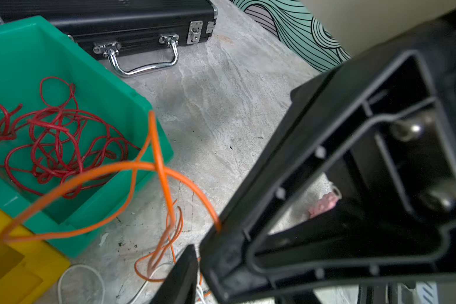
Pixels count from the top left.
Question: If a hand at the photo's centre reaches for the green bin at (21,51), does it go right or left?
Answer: left

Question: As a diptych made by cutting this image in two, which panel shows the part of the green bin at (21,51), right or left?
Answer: left

